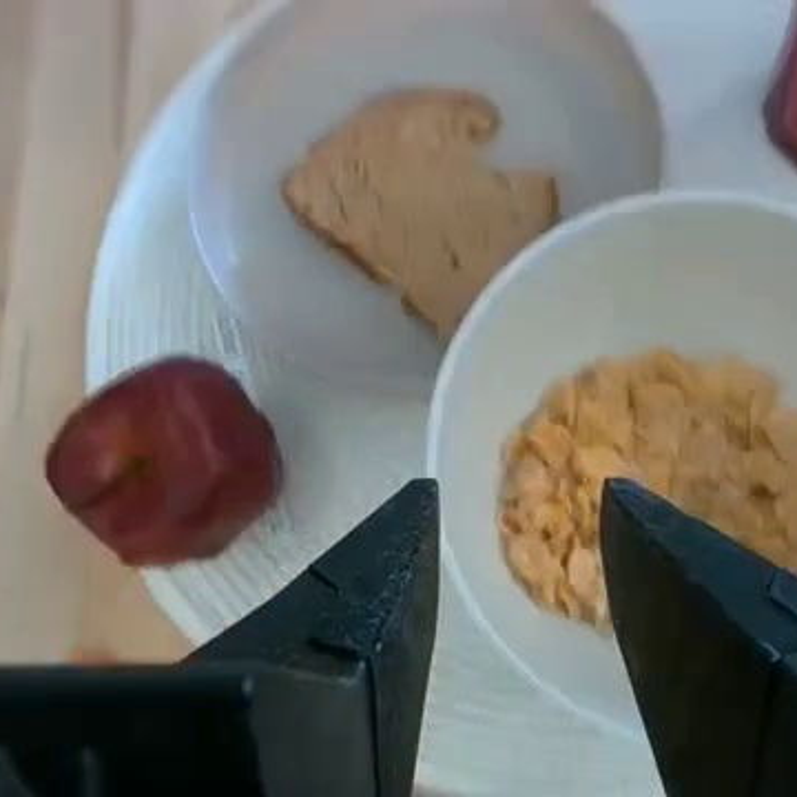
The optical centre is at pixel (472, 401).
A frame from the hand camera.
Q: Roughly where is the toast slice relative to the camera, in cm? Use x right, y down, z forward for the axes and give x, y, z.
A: [-2.0, -8.2, 28.0]
